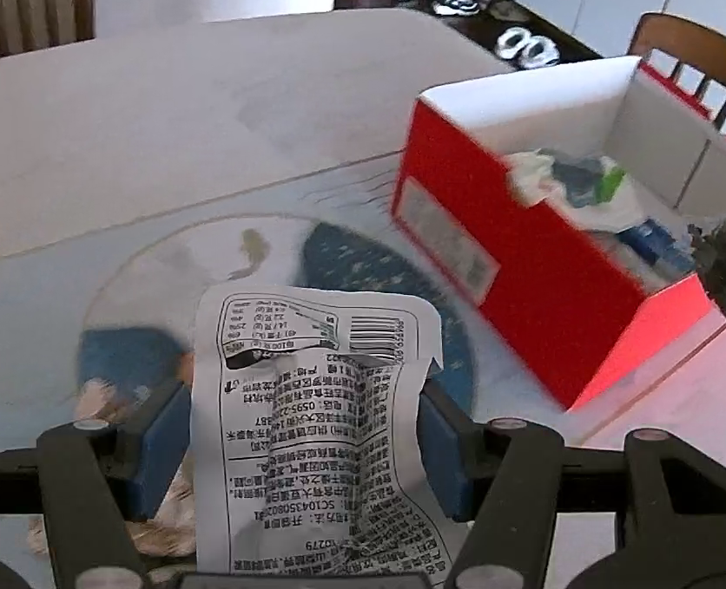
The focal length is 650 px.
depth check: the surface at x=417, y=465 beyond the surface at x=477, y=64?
Nope
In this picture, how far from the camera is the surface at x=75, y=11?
Roughly 1099 mm.
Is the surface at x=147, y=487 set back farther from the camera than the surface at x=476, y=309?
Nope
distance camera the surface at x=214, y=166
Roughly 510 mm from the viewpoint.
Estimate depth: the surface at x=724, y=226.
I'd estimate 206 mm.
